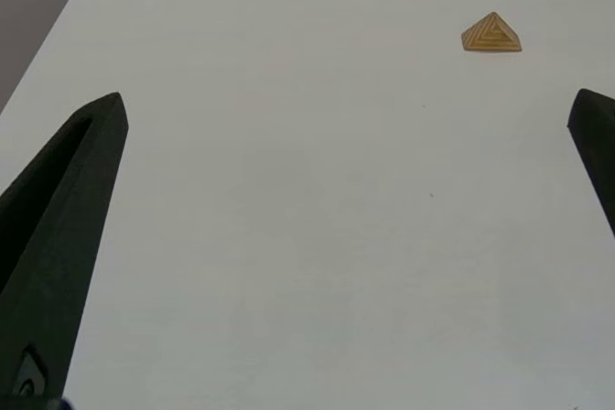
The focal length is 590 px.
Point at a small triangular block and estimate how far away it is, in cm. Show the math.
Location: (490, 37)
Opposite edges: (463, 32), (514, 32)
Size in the image = 514 - 463 = 51 px
Physical size: about 4.2 cm
Depth = focal length * physical size / size in the image = 590 * 4.2 / 51 = 48.6 cm
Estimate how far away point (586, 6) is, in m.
0.544
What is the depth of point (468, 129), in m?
0.424
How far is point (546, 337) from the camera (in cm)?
30.3
